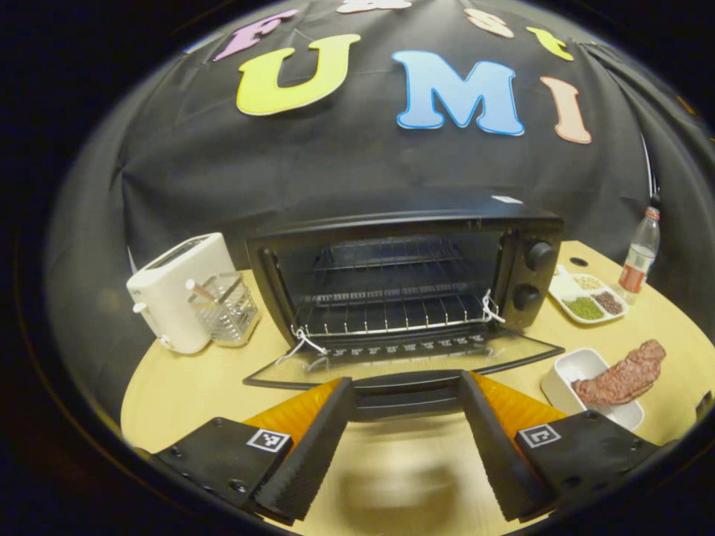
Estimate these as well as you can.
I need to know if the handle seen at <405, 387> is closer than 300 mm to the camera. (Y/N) Y
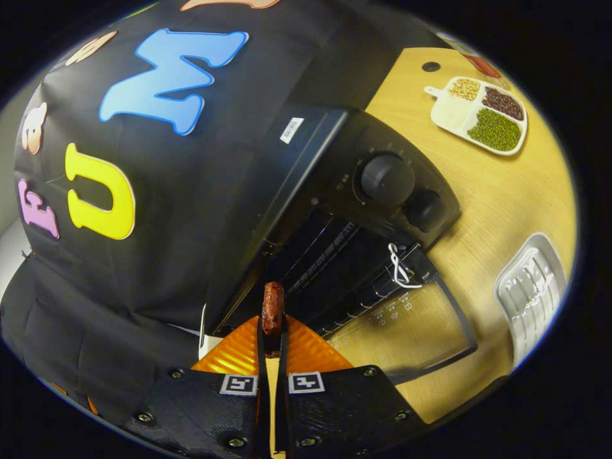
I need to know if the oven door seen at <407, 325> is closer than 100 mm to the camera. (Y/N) N
